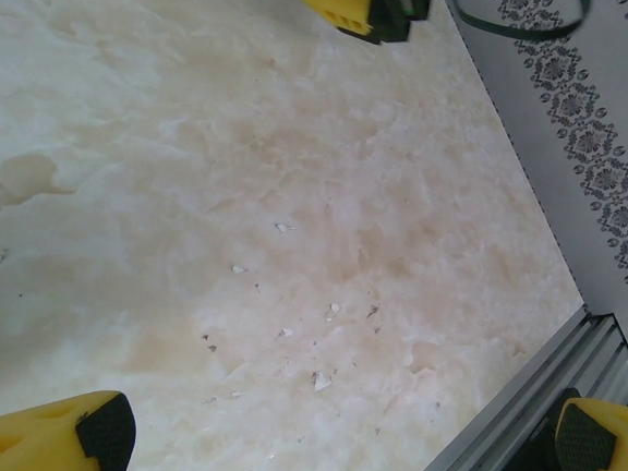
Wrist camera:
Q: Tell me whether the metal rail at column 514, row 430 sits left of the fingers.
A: no
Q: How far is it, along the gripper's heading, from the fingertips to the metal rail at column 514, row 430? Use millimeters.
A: approx. 235 millimeters
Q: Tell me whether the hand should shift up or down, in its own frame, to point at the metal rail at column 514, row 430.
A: down
